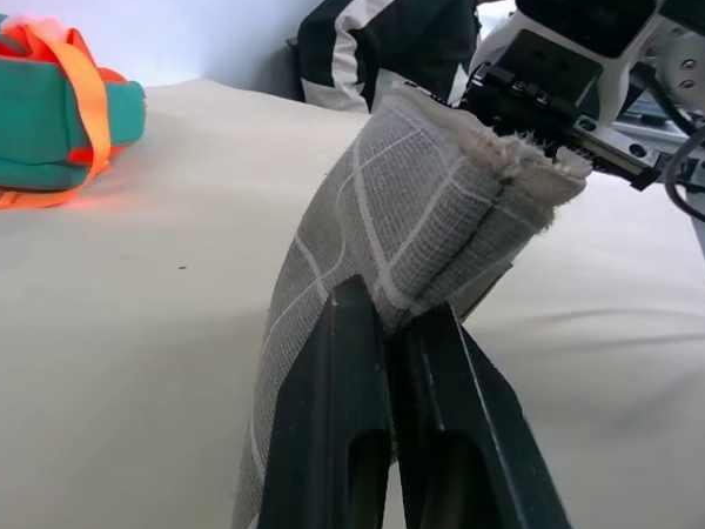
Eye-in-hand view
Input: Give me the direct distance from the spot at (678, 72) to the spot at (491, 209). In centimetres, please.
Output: 20.6 centimetres
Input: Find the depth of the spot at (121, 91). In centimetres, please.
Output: 38.7 centimetres
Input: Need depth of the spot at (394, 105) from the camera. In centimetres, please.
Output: 10.7 centimetres
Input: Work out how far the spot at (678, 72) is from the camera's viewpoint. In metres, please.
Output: 0.207 metres
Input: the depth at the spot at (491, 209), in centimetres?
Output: 6.6 centimetres
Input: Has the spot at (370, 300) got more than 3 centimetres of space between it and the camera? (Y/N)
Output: Y
